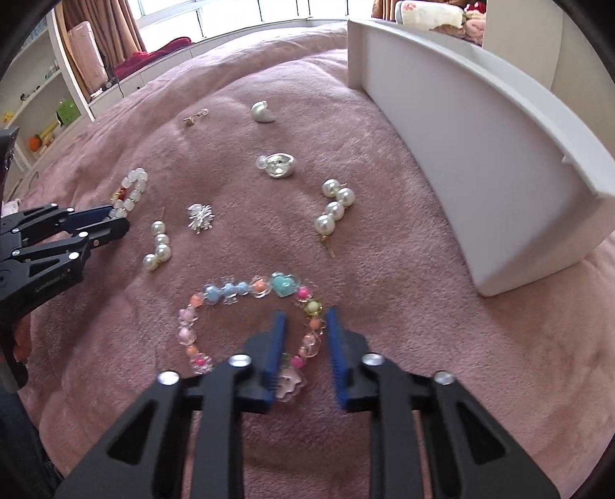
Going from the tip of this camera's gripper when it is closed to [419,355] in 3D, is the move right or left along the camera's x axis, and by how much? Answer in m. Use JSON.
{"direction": "right", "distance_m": 0.056}

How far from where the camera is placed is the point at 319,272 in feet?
0.42

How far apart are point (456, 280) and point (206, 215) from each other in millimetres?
166

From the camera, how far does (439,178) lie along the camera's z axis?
13.4cm

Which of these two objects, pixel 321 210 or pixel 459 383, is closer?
pixel 459 383

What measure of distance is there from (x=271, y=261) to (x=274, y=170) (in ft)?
0.24

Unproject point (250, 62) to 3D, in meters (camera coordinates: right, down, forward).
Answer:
(-0.093, -0.315, 0.281)

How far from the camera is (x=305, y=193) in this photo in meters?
0.15

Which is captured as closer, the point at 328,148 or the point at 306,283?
the point at 306,283

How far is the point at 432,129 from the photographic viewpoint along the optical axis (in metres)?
0.12

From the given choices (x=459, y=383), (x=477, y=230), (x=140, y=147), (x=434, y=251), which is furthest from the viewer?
(x=140, y=147)

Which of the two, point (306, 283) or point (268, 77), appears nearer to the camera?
point (306, 283)

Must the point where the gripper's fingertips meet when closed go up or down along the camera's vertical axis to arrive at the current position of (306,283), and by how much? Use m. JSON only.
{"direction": "up", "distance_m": 0.021}

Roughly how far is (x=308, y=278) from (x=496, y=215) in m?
0.10

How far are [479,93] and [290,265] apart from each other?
133 mm

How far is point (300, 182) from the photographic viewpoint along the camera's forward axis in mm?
160

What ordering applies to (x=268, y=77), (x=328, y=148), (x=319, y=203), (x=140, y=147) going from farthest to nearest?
(x=268, y=77) → (x=140, y=147) → (x=328, y=148) → (x=319, y=203)

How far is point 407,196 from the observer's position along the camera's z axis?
0.15 m

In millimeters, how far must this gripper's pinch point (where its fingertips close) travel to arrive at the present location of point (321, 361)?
27

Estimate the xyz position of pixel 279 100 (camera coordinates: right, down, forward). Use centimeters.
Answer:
(-3.0, -16.3, 20.8)

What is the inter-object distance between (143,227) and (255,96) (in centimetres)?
18.0

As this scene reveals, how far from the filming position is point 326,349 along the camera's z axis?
0.11 meters

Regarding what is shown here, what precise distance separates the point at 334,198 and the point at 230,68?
0.32m

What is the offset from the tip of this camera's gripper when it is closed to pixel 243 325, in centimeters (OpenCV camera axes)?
(-3.5, 0.1, -1.0)

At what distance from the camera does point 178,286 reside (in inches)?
5.17

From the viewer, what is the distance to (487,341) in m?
0.10

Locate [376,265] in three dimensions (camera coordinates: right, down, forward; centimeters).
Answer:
(3.9, 0.6, 12.8)
